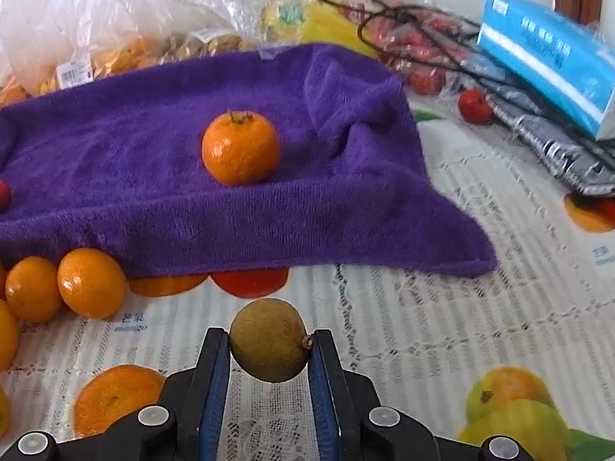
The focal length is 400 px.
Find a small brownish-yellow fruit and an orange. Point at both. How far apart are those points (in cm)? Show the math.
Small brownish-yellow fruit: at (269, 343), depth ~ 10.9 cm
Orange: at (241, 143), depth ~ 20.7 cm
Offset in the image plane ~ 8.2 cm
Depth offset = 20.7 - 10.9 = 9.8 cm
Straight-line distance = sqrt(offset in the image plane**2 + depth offset**2) = sqrt(8.2**2 + 9.8**2) = 12.8 cm
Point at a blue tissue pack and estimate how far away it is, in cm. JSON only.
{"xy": [592, 82], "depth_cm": 19.8}
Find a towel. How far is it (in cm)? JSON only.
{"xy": [101, 166], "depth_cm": 27.0}
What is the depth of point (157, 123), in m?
0.307
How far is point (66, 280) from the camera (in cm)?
16.6
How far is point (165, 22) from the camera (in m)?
0.362
